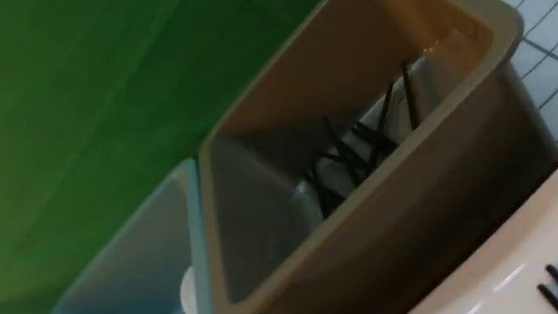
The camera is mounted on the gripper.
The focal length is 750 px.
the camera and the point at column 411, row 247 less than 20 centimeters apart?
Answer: Nope.
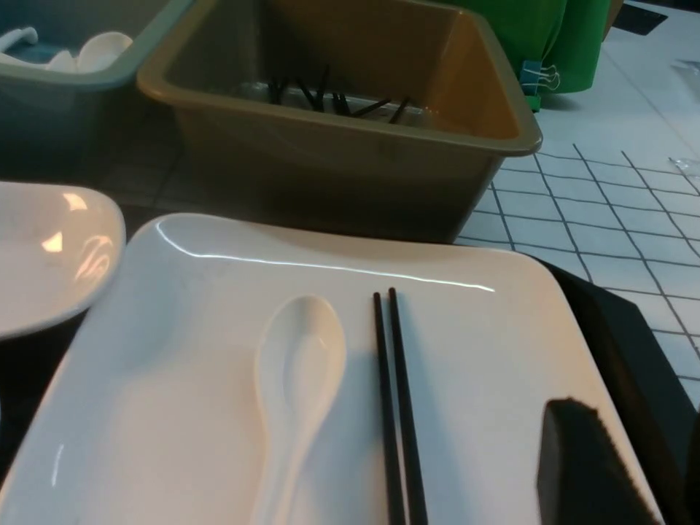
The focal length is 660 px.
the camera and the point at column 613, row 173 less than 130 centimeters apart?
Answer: Yep.
